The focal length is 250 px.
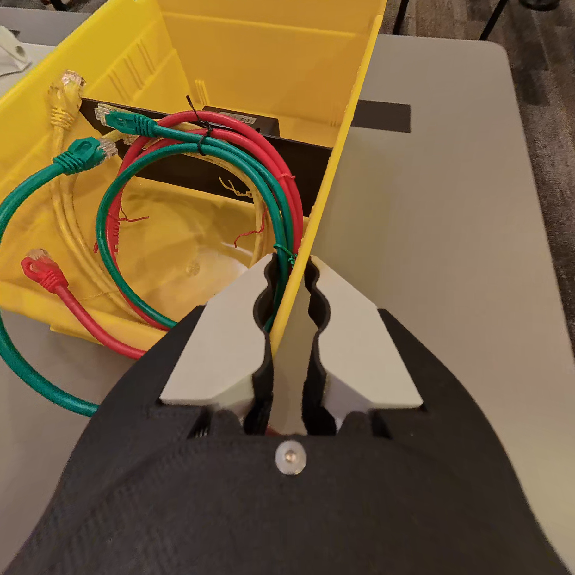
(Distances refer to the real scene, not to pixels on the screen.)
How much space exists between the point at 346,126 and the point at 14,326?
292 mm

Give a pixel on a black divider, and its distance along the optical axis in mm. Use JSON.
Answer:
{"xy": [216, 175], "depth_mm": 208}

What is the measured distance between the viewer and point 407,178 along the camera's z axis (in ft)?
0.827

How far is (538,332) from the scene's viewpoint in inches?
7.58

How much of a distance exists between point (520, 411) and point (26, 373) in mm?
293

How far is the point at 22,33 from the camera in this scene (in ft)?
1.240

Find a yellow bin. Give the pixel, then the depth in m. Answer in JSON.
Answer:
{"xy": [265, 60], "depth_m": 0.243}

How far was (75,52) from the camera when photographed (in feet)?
0.594

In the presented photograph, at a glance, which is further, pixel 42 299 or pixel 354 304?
pixel 42 299

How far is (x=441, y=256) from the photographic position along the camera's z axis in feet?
0.719

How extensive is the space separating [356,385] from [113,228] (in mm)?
200

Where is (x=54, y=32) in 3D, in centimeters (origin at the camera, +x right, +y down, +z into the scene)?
(-34.7, -38.1, 37.5)

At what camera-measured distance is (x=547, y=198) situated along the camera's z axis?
3.640 ft

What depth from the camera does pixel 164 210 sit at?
0.243m

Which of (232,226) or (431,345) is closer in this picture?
(431,345)

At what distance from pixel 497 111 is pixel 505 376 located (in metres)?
0.294

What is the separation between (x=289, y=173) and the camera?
151mm

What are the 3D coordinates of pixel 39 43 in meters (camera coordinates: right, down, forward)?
(-0.362, -0.357, 0.367)

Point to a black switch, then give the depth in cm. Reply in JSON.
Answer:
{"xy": [309, 164], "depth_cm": 17.5}

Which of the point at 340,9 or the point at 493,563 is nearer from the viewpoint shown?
the point at 493,563

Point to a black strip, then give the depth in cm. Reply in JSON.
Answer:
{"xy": [383, 116], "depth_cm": 28.6}
